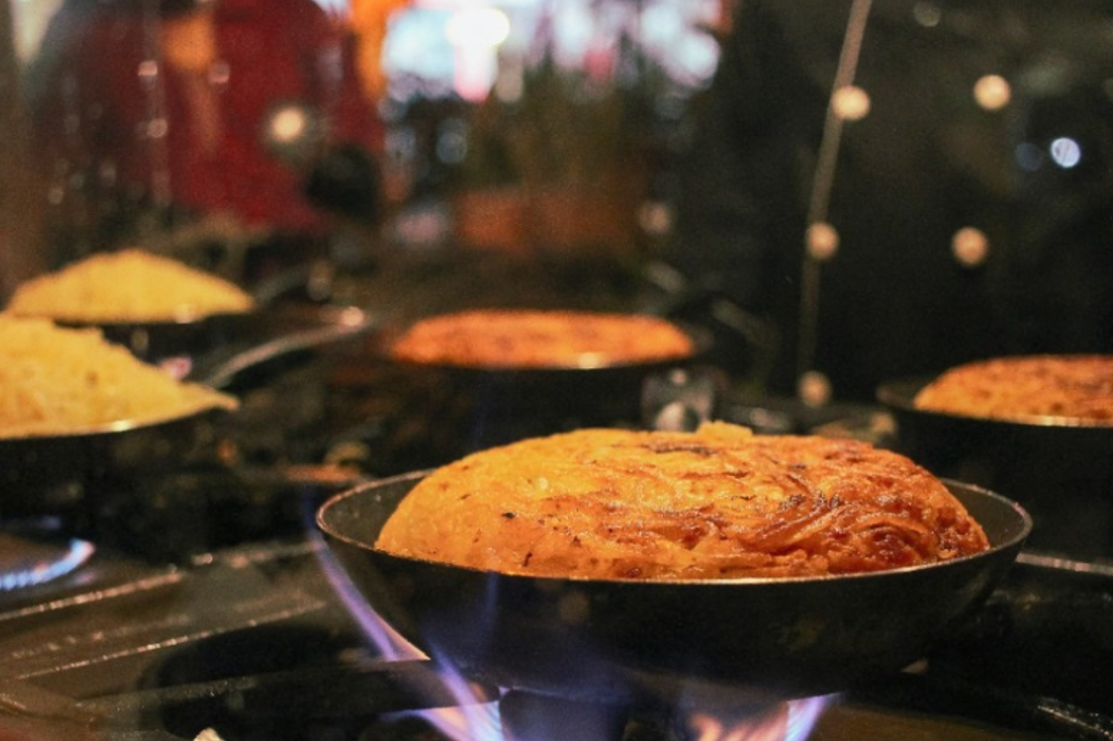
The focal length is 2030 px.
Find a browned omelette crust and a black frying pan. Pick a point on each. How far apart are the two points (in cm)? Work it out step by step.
Browned omelette crust: pixel (681, 506), depth ≈ 77.4 cm
Black frying pan: pixel (669, 615), depth ≈ 70.6 cm
Gap across the image ≈ 3.7 cm
Depth gap = 77.4 - 70.6 = 6.8 cm
Total distance = √(gap across the image² + depth gap²) = √(3.7² + 6.8²) = 7.7 cm
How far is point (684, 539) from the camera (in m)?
0.753
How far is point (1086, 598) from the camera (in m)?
0.885
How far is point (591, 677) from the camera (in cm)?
73.1
